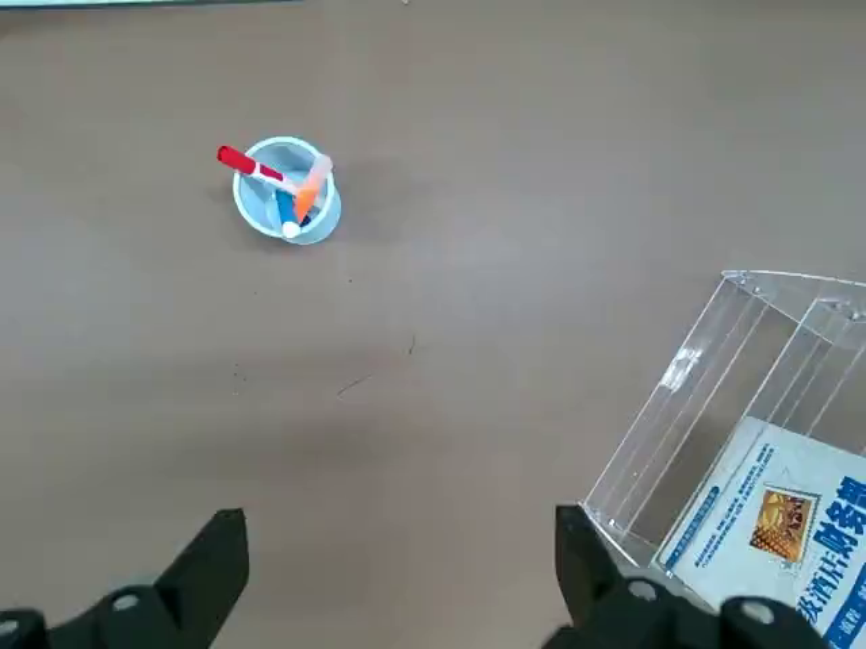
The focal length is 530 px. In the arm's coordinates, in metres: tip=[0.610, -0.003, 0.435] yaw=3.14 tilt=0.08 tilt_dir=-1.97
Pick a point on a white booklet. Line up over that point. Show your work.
White booklet: at (774, 526)
Spot straight below the gripper: (416, 361)
Gap right in the picture ≈ 0.301 m
Gap up in the picture ≈ -0.127 m
Picture right, in the arm's axes = (cos(yaw), sin(yaw)) = (cos(3.14), sin(3.14)) = (-1.000, 0.002)
Picture up, in the arm's axes = (-sin(yaw), cos(yaw)) = (-0.002, -1.000)
Move = gap right × picture right + gap up × picture up = 0.301 × (-1.000, 0.002) + (-0.127) × (-0.002, -1.000) = (-0.301, 0.128) m
Goal = tip + move = (0.610, -0.003) + (-0.301, 0.128) = (0.309, 0.125) m
Distance to move = √((-0.301)² + 0.128²) = 0.327 m
Already lined up (within 0.02 m)? 0.327 ≥ 0.02, so no
